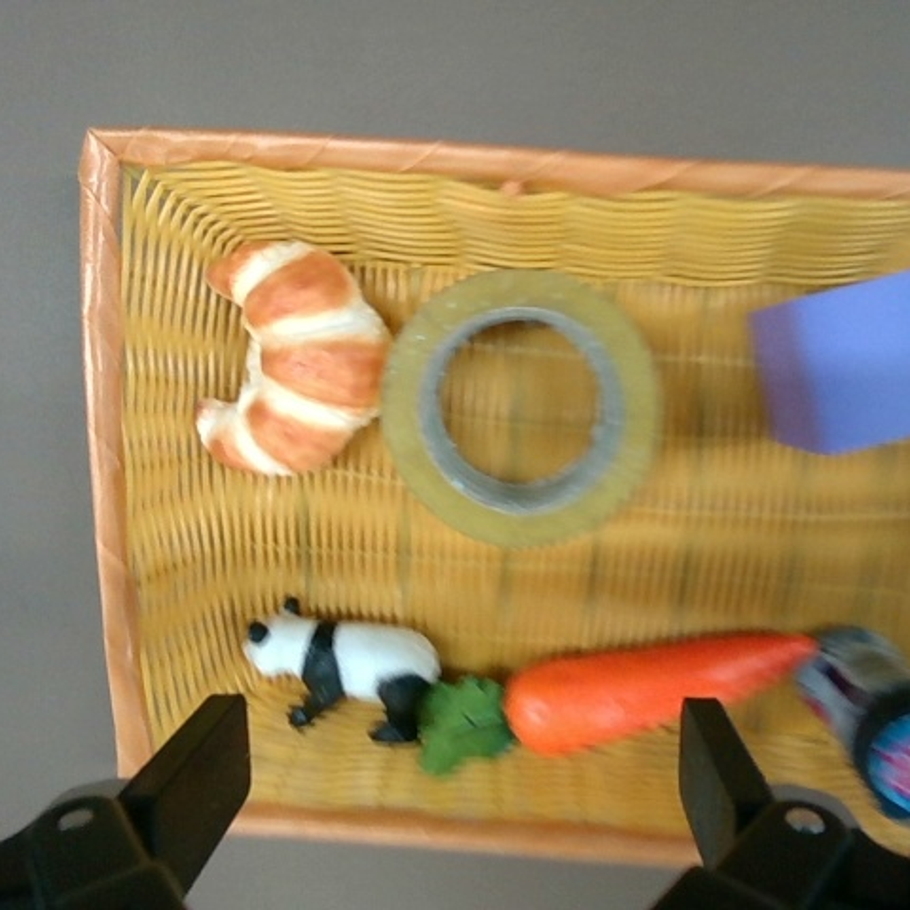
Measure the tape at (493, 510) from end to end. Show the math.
Real size ≈ 11.2 cm
Opposite edges: (382, 408), (658, 408)
Size in pixels = 658 − 382 = 276 px
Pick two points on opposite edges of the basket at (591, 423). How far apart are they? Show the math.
Real size ≈ 27.9 cm
Opposite edges: (565, 856), (608, 157)
Size in pixels = √((608 − 565)² + (856 − 157)²) = 700 px
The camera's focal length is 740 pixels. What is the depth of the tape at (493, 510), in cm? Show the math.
Distance = focal length × real size ÷ size in pixels = 740 × 11.2 ÷ 276 = 30.0 cm
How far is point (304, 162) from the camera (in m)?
0.275
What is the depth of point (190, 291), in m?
0.317
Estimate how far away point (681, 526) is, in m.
0.349
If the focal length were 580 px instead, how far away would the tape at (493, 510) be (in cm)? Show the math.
Distance = focal length × real size ÷ size in pixels = 580 × 11.2 ÷ 276 = 23.5 cm
